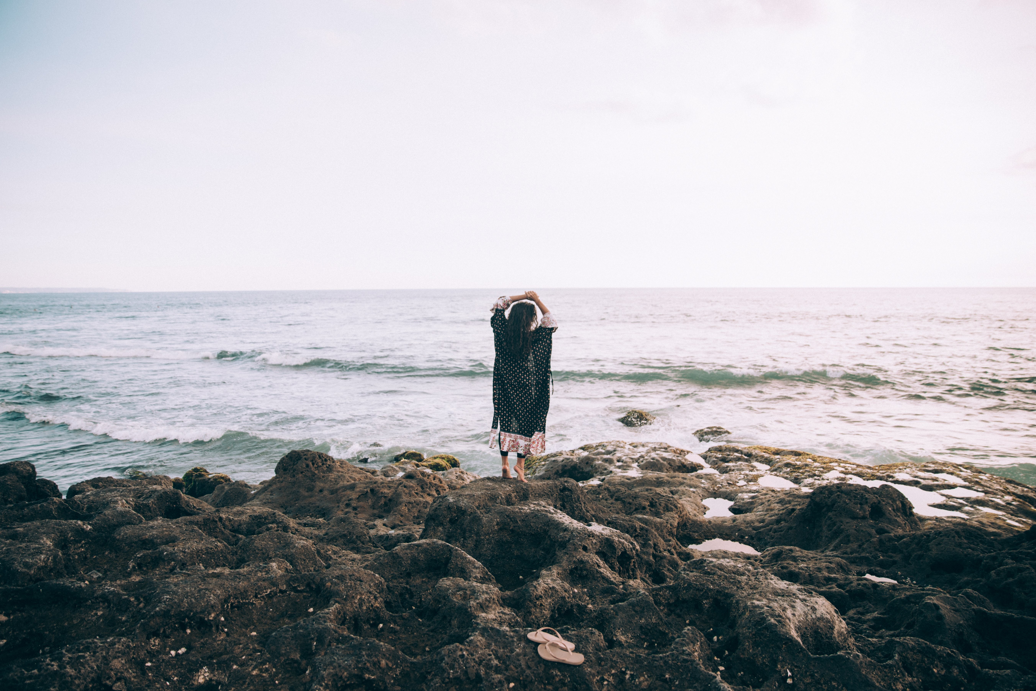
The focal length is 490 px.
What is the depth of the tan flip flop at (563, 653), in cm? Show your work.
Endpoints: (537, 649), (584, 657)
Actual size ~ 22.7 cm
Apparent size = sqrt((584 - 537)**2 + (657 - 649)**2) = 48 px
Distance from the camera = focal length * actual size / apparent size = 490 * 22.7 / 48 = 231.7 cm
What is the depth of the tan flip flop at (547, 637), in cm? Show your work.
Endpoints: (527, 634), (575, 646)
Actual size ~ 24.6 cm
Apparent size = sqrt((575 - 527)**2 + (646 - 634)**2) = 49 px
Distance from the camera = focal length * actual size / apparent size = 490 * 24.6 / 49 = 246.0 cm
